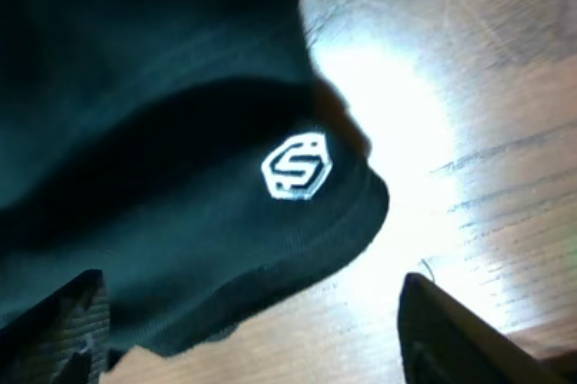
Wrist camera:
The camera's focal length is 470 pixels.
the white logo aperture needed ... 2cm
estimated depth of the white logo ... 13cm
